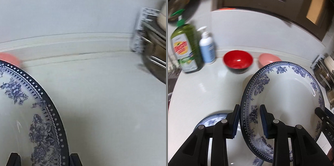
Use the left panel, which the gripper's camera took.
Prompt: How far would I have to move to get from the point at (x=75, y=73) to the point at (x=80, y=62) in a straight line?
A: 0.054 m B: 0.035 m
Response: A

Prompt: nearer the camera? the point at (x=135, y=147) or the point at (x=75, y=73)
A: the point at (x=75, y=73) B: the point at (x=135, y=147)
Response: B

Prompt: Tell me how far into the scene the point at (x=80, y=62) sits, measured from the camera.
A: 1.780 m B: 0.447 m C: 3.550 m D: 0.892 m
Response: B

Prompt: The point at (x=25, y=88): more than 0.2 m from the lens or not?
A: Yes B: No
Response: B

Prompt: Compared with the point at (x=23, y=47), is the point at (x=101, y=128) farther from the camera?
A: No B: Yes
Response: A

Prompt: How far is the point at (x=36, y=4) from where the picture was taken?
A: 0.149 m B: 0.354 m C: 0.097 m D: 0.230 m
Response: B

